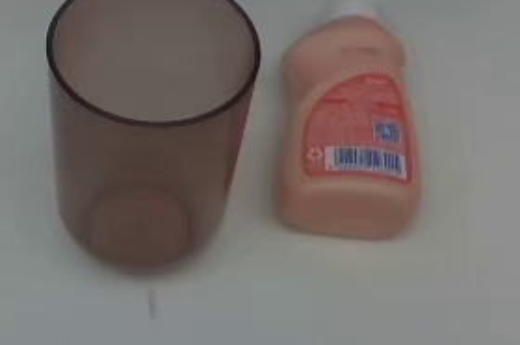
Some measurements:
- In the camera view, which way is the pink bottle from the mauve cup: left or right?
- Right
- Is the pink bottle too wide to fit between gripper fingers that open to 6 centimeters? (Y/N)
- N
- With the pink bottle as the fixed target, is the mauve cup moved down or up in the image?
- Down
